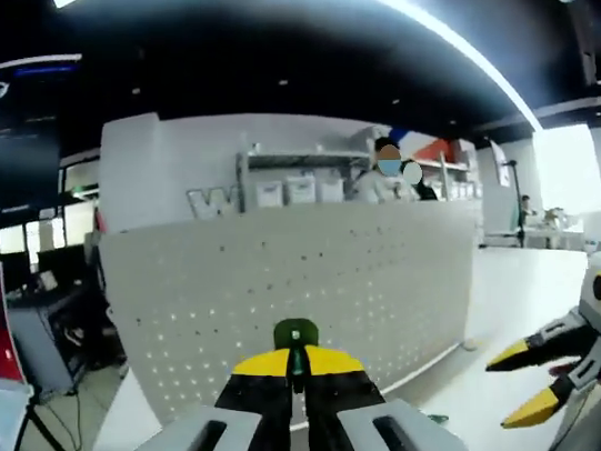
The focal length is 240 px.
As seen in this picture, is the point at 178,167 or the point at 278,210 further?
the point at 178,167

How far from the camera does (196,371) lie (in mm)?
254

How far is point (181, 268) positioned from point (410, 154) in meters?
4.108

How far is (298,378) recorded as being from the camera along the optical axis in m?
0.089

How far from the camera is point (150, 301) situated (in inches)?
9.43

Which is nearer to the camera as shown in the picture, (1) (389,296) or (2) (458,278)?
(1) (389,296)

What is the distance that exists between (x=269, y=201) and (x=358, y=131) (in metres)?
1.686

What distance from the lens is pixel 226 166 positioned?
8.638 ft

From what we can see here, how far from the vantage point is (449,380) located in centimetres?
34.4

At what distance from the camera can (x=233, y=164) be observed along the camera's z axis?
8.744 ft

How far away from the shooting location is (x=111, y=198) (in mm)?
2035

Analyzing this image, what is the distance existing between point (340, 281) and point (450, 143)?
513.8 centimetres

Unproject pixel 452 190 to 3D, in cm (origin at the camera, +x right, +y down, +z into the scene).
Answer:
(259.2, -62.8, 339.9)

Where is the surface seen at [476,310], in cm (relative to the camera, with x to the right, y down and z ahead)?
(60.9, 28.1, 60.9)

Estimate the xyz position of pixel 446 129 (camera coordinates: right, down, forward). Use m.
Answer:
(2.736, -1.838, 3.569)

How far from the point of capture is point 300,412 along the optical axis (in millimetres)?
304

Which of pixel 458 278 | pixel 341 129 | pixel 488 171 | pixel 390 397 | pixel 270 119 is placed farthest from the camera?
pixel 488 171

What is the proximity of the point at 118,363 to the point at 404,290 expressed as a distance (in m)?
2.235

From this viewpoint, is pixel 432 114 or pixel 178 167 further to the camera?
pixel 432 114

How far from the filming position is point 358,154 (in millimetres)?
2640

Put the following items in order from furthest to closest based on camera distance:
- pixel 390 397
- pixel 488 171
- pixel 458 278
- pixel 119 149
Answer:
pixel 488 171 → pixel 119 149 → pixel 458 278 → pixel 390 397

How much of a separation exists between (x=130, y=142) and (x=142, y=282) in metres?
2.820

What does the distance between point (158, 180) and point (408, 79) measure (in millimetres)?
3234
